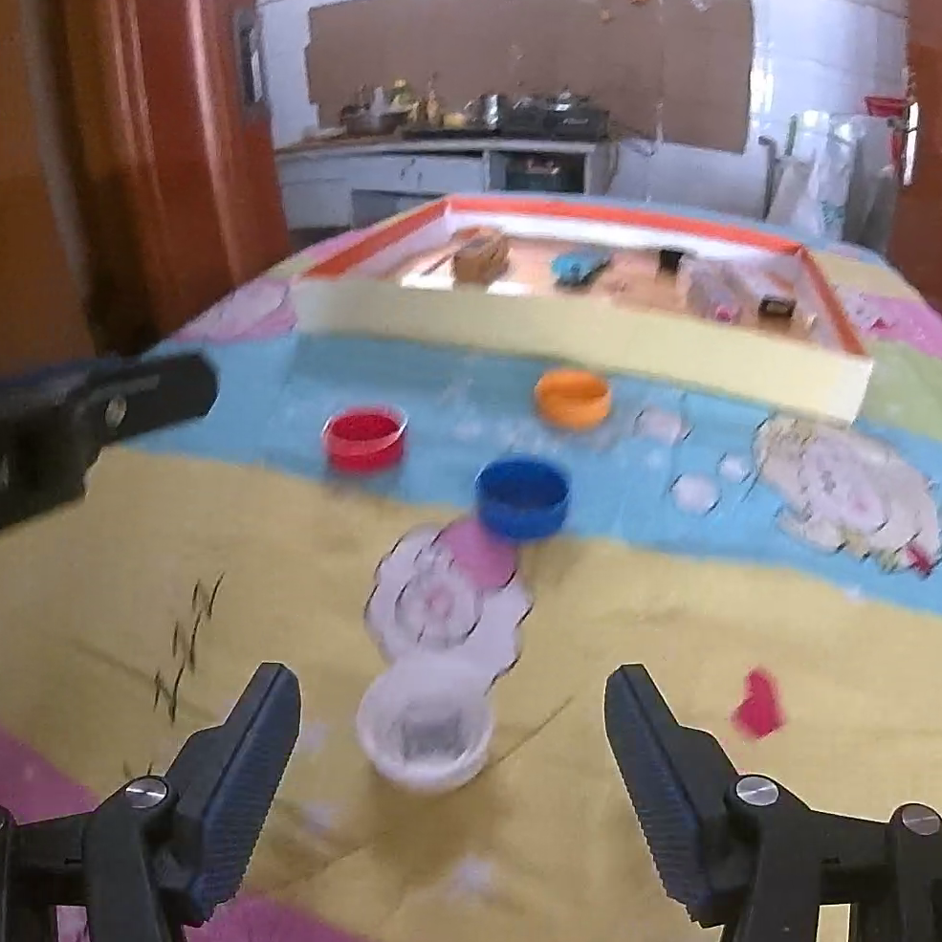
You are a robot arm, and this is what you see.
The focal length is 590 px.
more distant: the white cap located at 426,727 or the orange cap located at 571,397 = orange cap
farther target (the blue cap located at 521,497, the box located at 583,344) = box
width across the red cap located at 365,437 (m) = 0.031
